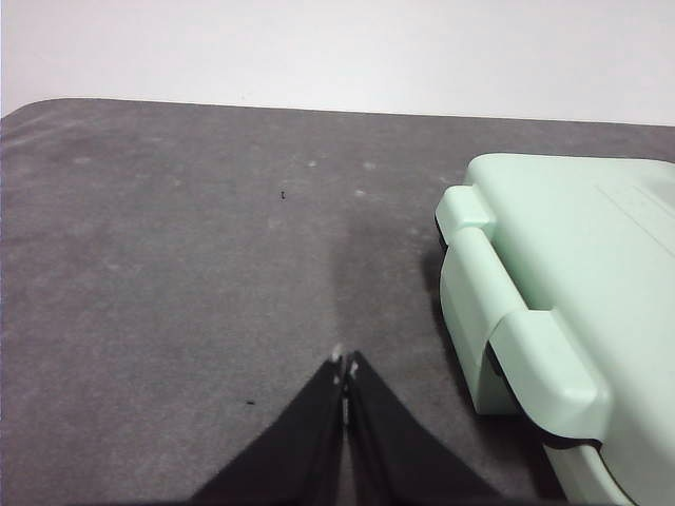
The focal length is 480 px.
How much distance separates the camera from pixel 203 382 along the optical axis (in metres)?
0.26

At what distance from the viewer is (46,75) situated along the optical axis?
63.9 centimetres

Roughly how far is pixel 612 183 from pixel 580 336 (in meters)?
0.16

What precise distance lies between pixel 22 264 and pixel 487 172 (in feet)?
1.07

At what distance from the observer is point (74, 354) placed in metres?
0.27

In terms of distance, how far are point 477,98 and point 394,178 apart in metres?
0.27

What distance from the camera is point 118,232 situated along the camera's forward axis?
1.247ft

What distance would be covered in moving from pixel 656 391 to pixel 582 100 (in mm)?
652

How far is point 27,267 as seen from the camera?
0.33 metres

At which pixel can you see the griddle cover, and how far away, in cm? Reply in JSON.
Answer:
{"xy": [559, 296], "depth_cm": 21.0}

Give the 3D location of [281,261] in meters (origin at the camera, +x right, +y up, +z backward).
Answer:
(-0.049, -0.006, -0.362)

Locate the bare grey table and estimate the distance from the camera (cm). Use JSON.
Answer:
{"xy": [191, 265], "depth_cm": 34.9}

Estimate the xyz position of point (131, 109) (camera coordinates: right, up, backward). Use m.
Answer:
(-0.284, 0.192, -0.639)

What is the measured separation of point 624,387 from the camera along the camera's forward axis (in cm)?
16.8

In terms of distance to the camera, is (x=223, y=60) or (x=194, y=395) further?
(x=223, y=60)

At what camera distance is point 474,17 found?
0.63 meters

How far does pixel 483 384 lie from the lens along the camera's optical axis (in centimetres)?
23.4

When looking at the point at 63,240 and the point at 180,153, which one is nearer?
the point at 63,240

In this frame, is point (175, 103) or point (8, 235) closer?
point (8, 235)
